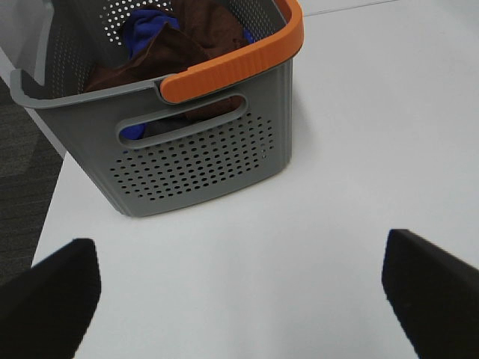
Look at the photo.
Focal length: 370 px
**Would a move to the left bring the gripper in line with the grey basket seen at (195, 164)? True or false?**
true

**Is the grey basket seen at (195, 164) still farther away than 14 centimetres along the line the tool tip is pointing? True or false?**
true

